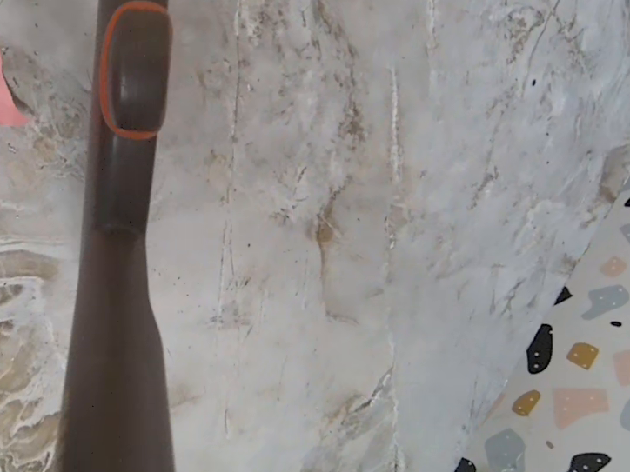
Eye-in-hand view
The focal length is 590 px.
Operator: Please compare the slim brown brush at pixel x=124, y=164 and the surface at x=204, y=34 and say which is nearer to the camera.
a: the slim brown brush at pixel x=124, y=164 b: the surface at x=204, y=34
Robot: a
Operator: Please compare the surface at x=148, y=2 and the surface at x=425, y=68 and say which is nearer to the camera.
a: the surface at x=148, y=2 b: the surface at x=425, y=68
Robot: a
Operator: Please compare the surface at x=593, y=15 and the surface at x=455, y=173 and say which is nearer to the camera.
a: the surface at x=593, y=15 b: the surface at x=455, y=173
Robot: b
Operator: Please compare the surface at x=147, y=341 and the surface at x=568, y=226 and say which is nearer to the camera.
a: the surface at x=147, y=341 b: the surface at x=568, y=226
Robot: a
